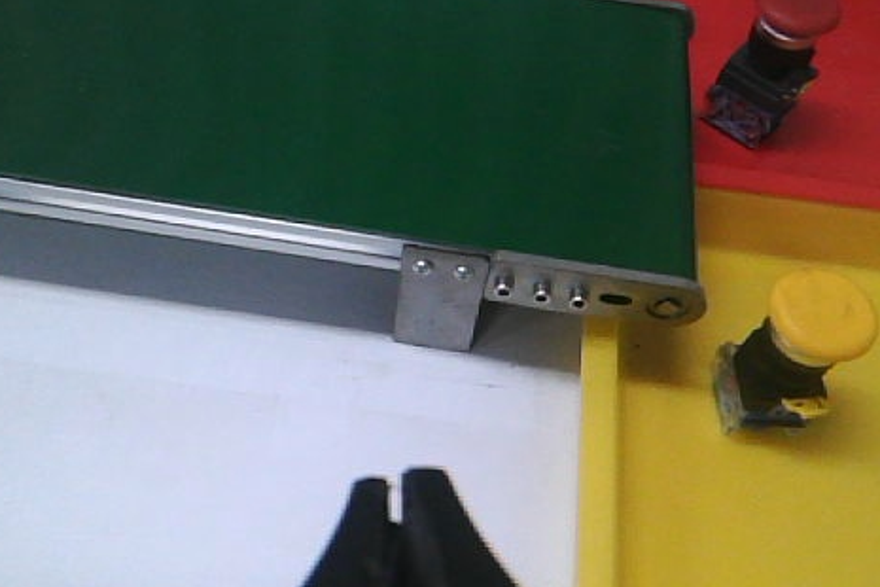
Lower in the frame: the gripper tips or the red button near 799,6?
the gripper tips
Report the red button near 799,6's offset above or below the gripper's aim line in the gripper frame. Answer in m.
0.043 meters up
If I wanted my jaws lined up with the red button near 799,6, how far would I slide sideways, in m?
0.176 meters to the right
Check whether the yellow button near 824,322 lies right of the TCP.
yep
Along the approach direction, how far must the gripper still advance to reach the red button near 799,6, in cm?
approx. 33.9 centimeters
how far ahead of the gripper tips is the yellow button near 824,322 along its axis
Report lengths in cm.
approx. 20.7 centimeters
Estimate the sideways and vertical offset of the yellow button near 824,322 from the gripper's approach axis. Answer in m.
0.147 meters to the right / 0.054 meters down
